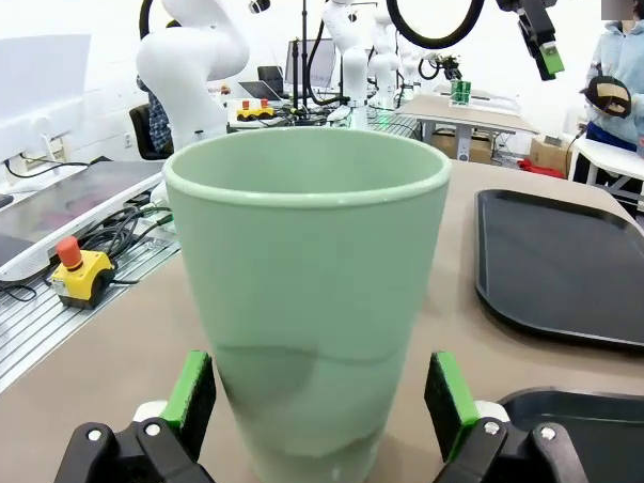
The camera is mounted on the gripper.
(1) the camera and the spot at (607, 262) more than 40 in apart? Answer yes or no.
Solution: no
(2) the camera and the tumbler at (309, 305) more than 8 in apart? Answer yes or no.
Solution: no
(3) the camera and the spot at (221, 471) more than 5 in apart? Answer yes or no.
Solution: yes
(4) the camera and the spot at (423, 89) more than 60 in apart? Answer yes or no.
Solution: yes
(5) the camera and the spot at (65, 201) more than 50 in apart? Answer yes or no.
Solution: no
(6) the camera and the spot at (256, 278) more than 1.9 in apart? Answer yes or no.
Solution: yes
